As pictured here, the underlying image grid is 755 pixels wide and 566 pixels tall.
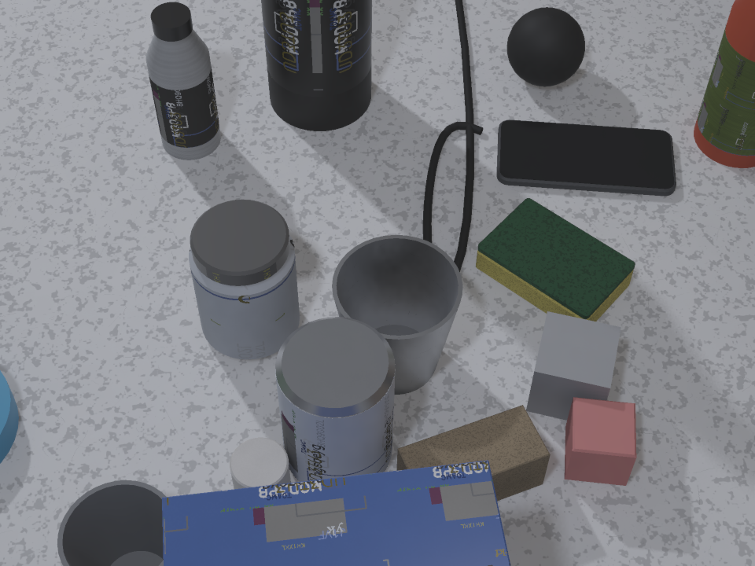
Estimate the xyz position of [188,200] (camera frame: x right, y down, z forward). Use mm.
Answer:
(-152, -67, 952)

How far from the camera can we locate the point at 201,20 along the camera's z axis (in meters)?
1.084

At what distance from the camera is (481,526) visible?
0.552 meters

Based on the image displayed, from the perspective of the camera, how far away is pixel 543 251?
88.7cm

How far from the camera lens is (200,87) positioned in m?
0.924

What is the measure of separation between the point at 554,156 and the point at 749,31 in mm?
181

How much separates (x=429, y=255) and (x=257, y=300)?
12.2 cm

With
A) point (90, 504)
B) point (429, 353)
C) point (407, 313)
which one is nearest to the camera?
point (90, 504)

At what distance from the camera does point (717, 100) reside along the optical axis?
37.12 inches

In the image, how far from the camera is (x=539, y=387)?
31.79 inches

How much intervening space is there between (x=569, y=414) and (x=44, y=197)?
45.3 cm

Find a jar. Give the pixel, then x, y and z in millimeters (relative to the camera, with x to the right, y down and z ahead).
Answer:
(244, 278), at (-87, -3, 782)

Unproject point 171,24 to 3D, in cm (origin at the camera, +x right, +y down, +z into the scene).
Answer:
(-15.4, -19.2, 88.1)

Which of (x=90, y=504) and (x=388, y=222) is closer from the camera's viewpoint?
(x=90, y=504)

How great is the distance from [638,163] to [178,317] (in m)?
0.391

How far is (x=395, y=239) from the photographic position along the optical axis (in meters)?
0.816

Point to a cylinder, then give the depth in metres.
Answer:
[259, 464], 0.765 metres

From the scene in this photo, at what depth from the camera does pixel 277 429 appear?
2.706 ft

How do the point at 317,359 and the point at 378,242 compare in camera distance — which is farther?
the point at 378,242
